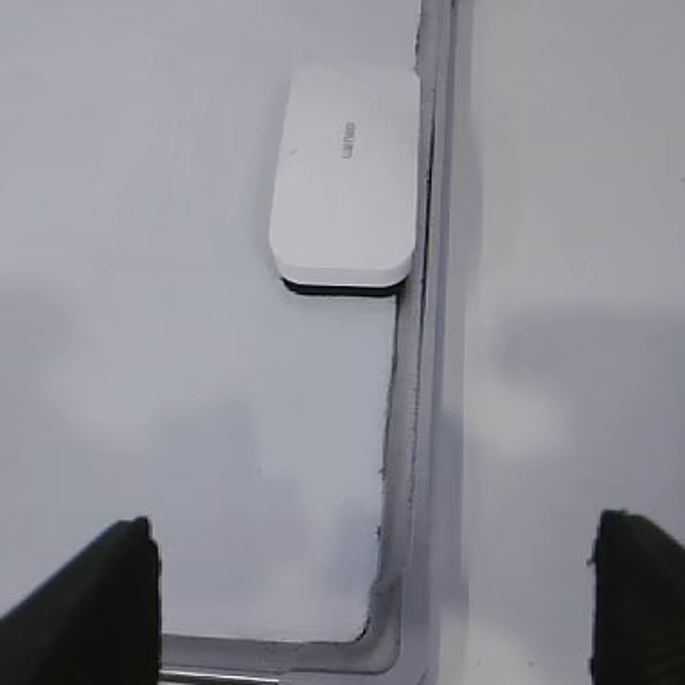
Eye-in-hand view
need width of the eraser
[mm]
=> 62
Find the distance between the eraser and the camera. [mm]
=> 380
